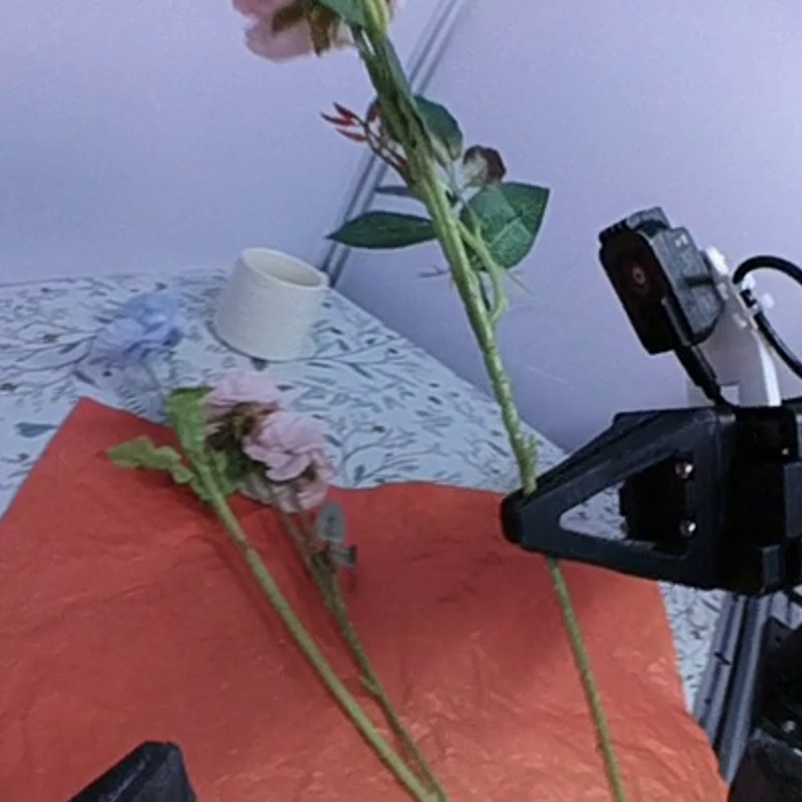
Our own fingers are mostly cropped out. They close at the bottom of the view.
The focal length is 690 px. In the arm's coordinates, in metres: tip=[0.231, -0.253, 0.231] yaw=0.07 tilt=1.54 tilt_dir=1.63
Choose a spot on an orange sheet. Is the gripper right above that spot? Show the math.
Orange sheet: pixel (107, 630)
Spot straight below the gripper: below the picture
Gap right in the picture ≈ -0.105 m
Gap up in the picture ≈ 0.186 m
Picture right, in the arm's axes = (cos(yaw), sin(yaw)) = (cos(0.07), sin(0.07)) = (0.998, 0.070)
Picture up, in the arm's axes = (-sin(yaw), cos(yaw)) = (-0.070, 0.998)
Move = gap right × picture right + gap up × picture up = -0.105 × (0.998, 0.070) + 0.186 × (-0.070, 0.998) = (-0.118, 0.178) m
Goal = tip + move = (0.231, -0.253) + (-0.118, 0.178) = (0.113, -0.075) m
Length of the move = √((-0.118)² + 0.178²) = 0.214 m
Lined up (within 0.02 m)? 0.214 ≥ 0.02, so no
